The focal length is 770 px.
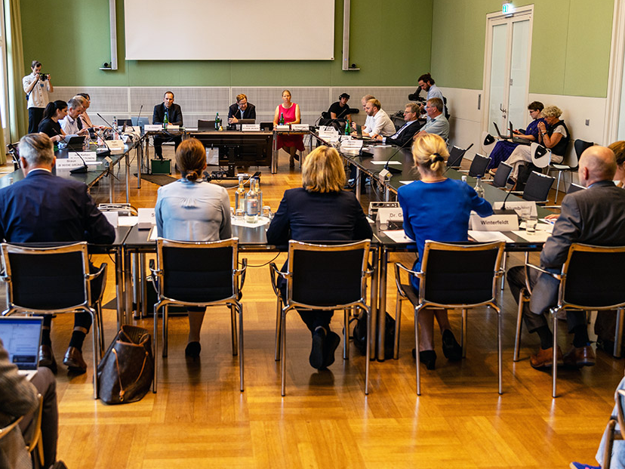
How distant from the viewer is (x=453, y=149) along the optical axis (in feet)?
27.7

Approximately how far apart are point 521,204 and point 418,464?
2.12m

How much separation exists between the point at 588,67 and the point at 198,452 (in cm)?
829

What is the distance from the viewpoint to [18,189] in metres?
3.88

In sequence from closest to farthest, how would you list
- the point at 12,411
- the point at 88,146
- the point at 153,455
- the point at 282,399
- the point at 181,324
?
the point at 12,411 → the point at 153,455 → the point at 282,399 → the point at 181,324 → the point at 88,146

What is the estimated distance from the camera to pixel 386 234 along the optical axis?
4492 mm

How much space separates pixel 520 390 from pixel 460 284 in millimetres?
655

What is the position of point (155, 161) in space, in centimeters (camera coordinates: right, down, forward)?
(-216, -101, 1054)

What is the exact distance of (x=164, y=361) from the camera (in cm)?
430

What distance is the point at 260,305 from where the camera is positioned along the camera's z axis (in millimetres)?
5367

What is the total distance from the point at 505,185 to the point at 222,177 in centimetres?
387

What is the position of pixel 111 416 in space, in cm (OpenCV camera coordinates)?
(-96, 87, 361)

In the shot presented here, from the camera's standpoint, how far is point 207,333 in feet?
15.7

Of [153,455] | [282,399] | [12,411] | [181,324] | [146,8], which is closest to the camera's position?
[12,411]

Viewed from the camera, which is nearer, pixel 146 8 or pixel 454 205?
pixel 454 205

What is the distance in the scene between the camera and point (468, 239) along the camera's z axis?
4369 mm

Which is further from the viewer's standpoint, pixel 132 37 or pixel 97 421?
pixel 132 37

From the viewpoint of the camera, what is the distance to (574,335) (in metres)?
4.41

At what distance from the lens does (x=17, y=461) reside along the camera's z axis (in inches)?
90.8

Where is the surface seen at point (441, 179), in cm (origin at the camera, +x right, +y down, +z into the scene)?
(70, -30, 427)

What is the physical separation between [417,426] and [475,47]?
36.5 ft

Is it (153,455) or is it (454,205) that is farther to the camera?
(454,205)

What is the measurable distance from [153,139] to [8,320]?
34.2 feet
